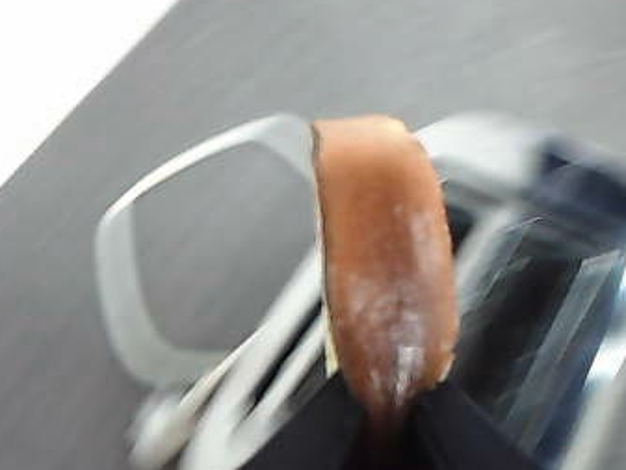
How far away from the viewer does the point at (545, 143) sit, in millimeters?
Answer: Looks like 424 mm.
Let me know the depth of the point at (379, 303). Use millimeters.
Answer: 114 mm from the camera.
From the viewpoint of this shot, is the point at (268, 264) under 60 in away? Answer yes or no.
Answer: yes
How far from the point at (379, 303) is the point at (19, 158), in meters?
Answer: roughly 0.674 m
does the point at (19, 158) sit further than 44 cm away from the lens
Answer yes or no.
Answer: yes
